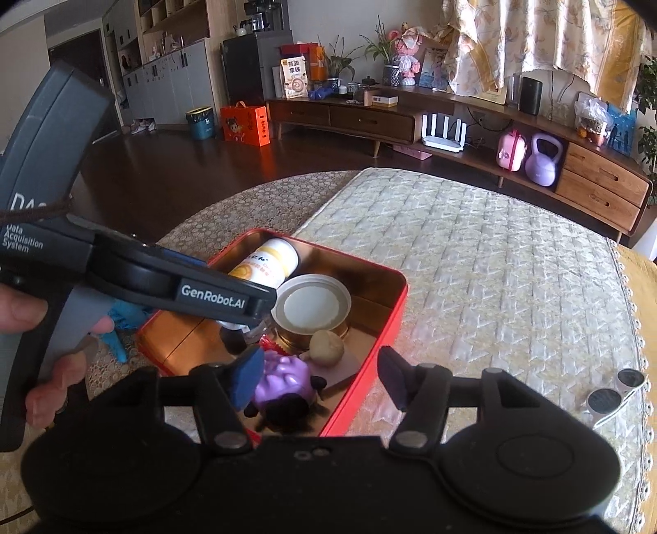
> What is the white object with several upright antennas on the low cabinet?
It looks like a Wi-Fi router.
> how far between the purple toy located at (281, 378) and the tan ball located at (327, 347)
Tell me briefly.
About 4.8 cm, straight-line.
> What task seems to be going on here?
A hand-held gripper seems to be picking up or placing small items in a tray on a table.
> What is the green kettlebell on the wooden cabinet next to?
The kettlebell is purple, not green; it's beside a pink item.
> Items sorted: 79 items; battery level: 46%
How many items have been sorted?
79 items
